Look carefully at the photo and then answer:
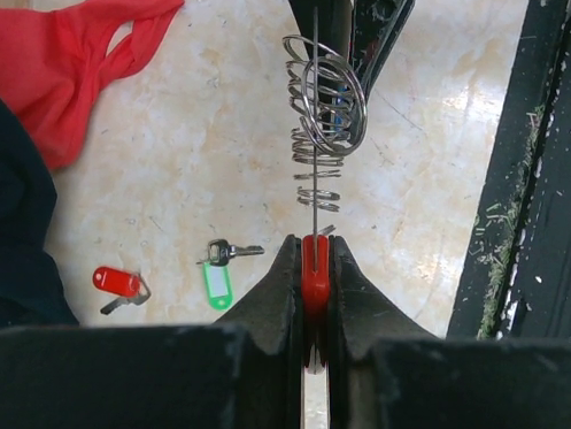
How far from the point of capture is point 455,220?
0.393m

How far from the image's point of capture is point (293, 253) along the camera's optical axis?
0.419 feet

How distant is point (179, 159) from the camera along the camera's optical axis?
17.02 inches

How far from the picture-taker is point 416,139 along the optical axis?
1.306 feet

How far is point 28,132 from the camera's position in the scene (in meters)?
0.392

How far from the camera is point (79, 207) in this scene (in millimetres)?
448

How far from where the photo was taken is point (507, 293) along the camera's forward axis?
38.7 cm

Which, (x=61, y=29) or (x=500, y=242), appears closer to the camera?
(x=500, y=242)

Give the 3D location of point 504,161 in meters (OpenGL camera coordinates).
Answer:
(0.204, 0.049, -0.401)

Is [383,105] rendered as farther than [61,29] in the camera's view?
No

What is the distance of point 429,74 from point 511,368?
1.334 feet

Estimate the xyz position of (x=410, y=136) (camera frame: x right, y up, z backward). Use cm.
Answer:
(11.4, 7.1, -39.9)

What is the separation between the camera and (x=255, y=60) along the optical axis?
1.380ft

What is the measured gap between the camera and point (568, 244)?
1.234 ft

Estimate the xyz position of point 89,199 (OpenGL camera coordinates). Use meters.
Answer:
(-0.190, 0.015, -0.446)

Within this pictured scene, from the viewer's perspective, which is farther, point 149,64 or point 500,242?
point 149,64

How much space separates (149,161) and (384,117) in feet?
0.740

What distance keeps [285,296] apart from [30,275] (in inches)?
13.91

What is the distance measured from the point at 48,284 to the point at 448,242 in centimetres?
34.5

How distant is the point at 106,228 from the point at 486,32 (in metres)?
0.401

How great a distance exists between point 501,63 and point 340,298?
378 millimetres
